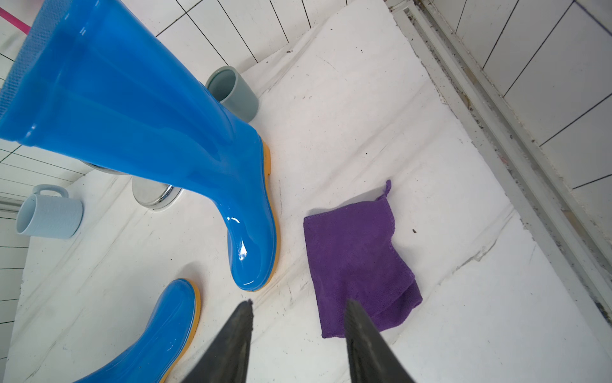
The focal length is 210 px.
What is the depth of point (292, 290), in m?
0.316
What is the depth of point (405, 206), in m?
0.288
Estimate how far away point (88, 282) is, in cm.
49.5
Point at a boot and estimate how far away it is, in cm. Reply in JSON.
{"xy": [103, 100], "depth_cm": 17.5}
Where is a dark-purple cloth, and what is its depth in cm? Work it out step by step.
Pixel: (358, 266)
Endpoints: (311, 275), (396, 252)
Span in pixels = sqrt((396 - 311)^2 + (275 - 252)^2) = 88 px
Real span: about 11.5 cm
Depth = focal length * real span / span in pixels = 210 * 11.5 / 88 = 27.4 cm
